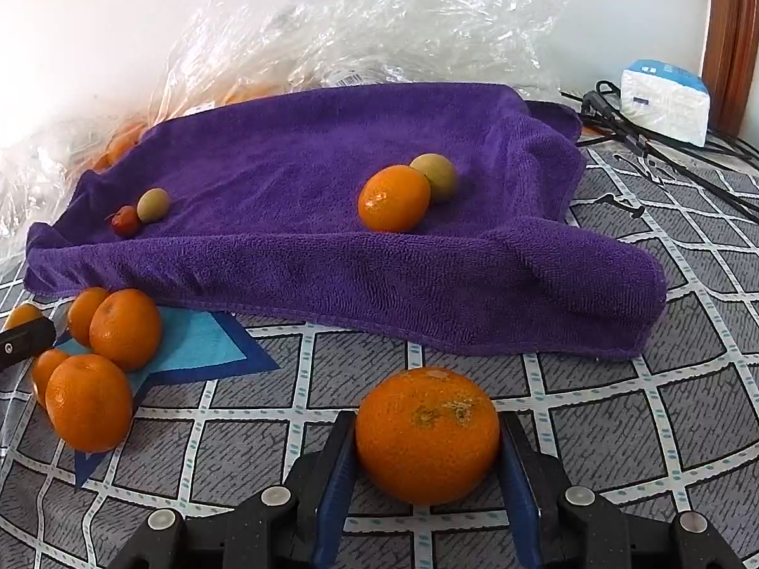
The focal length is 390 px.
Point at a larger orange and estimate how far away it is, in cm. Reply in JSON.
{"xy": [428, 427], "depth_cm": 9.8}
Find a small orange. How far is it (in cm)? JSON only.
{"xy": [393, 201], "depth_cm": 16.9}
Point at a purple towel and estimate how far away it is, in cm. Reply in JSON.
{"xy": [502, 250], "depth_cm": 12.5}
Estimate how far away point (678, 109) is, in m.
0.26
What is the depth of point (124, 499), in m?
0.10
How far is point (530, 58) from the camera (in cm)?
30.8
